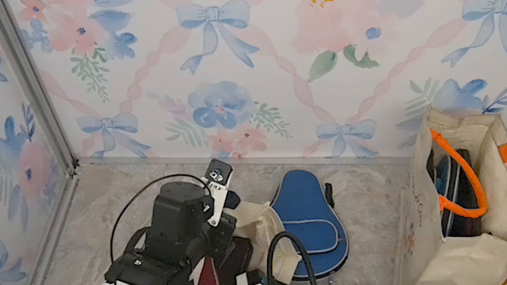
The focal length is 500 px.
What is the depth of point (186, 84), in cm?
109.2
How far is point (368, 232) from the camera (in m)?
1.102
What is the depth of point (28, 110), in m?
1.094
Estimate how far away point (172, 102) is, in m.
1.137
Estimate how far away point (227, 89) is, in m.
1.107
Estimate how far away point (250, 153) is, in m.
1.252
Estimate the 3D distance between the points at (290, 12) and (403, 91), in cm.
31.4
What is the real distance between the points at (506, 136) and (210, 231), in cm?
59.6
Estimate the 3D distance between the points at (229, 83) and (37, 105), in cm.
42.5
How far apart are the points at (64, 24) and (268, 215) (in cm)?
56.1
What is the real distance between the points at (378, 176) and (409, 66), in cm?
27.1
